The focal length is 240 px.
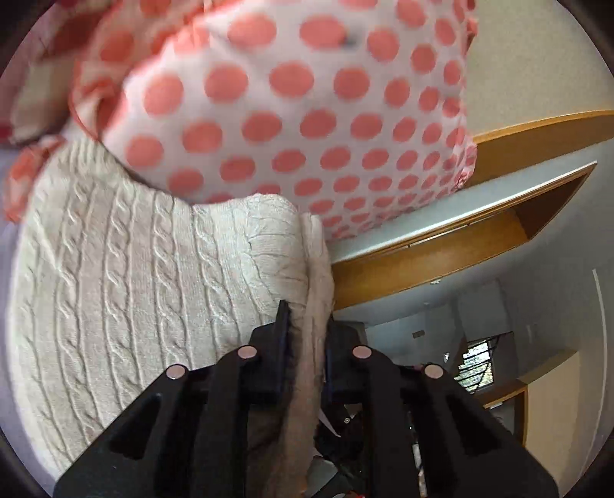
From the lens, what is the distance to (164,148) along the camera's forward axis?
0.432 feet

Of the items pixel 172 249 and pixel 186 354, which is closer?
pixel 186 354

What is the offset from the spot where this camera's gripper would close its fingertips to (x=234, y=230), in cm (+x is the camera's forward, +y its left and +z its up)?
(0.3, 4.2, 4.6)

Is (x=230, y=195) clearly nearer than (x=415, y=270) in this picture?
Yes

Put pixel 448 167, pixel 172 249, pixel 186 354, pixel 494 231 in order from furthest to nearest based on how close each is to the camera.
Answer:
pixel 494 231
pixel 448 167
pixel 172 249
pixel 186 354

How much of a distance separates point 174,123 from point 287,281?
0.126m

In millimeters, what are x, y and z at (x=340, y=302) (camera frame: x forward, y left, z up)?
(1725, -258, -391)

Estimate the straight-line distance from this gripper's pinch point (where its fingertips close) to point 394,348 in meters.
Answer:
4.772

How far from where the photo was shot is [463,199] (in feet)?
1.766

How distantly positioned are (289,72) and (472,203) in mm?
662

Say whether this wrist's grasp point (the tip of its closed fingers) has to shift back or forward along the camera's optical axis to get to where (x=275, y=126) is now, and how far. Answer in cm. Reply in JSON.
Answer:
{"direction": "forward", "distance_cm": 2.5}

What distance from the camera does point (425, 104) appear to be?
0.166 m

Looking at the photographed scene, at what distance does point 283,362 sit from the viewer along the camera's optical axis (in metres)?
0.074

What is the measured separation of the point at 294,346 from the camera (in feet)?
0.308

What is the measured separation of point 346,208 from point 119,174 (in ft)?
0.811

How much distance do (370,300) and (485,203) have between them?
3.865 feet

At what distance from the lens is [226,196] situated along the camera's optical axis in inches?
7.89

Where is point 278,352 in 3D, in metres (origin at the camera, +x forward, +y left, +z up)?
(0.077, 0.010, -0.036)

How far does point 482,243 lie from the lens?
1.342 m

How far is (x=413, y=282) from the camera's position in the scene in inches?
60.51

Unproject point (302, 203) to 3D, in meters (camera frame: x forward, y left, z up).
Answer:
(0.255, 0.004, 0.051)

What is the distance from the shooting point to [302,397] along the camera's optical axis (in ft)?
0.265

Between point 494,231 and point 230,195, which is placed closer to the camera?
point 230,195

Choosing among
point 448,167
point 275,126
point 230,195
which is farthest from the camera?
point 448,167

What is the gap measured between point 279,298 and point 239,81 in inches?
5.34

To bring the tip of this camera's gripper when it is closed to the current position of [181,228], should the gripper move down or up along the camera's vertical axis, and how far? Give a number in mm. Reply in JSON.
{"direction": "up", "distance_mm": 48}

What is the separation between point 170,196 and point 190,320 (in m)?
0.084
